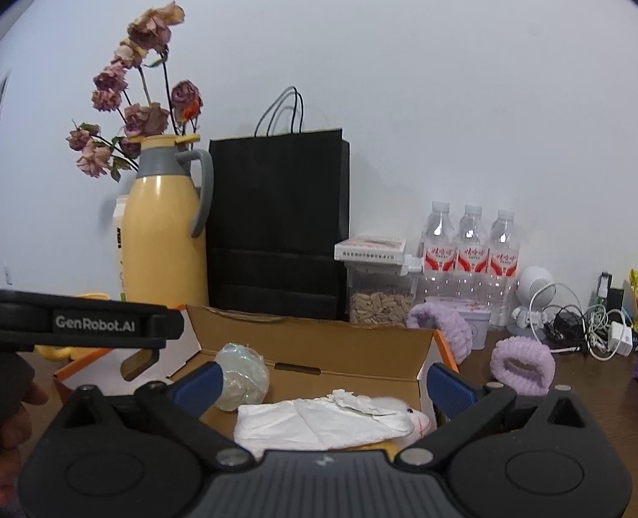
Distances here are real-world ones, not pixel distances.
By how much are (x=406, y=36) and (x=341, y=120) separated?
0.24 m

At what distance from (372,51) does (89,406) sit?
67.9 centimetres

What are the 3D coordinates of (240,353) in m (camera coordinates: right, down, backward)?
(-0.078, 0.091, -0.292)

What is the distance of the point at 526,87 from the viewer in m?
0.47

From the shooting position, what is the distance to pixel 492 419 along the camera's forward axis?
6.4 cm

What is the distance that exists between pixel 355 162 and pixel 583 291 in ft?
1.83

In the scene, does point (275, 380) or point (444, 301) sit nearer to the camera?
point (275, 380)

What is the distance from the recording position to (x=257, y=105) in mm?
598

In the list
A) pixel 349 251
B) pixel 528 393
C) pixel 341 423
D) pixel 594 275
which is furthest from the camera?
pixel 594 275

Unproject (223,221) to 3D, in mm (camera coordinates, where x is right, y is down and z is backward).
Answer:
(-171, -69, -543)

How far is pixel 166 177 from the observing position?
410 millimetres

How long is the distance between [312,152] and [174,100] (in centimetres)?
25.1

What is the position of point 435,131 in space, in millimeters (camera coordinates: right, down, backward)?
(217, -246, -531)

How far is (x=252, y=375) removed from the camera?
0.27 m

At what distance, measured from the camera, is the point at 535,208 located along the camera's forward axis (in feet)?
1.65

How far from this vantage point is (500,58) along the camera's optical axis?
1.536ft

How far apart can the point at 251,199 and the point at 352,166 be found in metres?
0.20

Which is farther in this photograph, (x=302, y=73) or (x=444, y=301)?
(x=302, y=73)

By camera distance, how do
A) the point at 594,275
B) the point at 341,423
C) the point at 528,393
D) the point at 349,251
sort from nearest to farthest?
the point at 341,423 → the point at 528,393 → the point at 349,251 → the point at 594,275

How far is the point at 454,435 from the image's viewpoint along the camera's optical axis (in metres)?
0.06

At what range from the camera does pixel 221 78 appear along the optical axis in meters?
0.61

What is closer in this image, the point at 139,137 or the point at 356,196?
the point at 139,137

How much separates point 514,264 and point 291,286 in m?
0.40
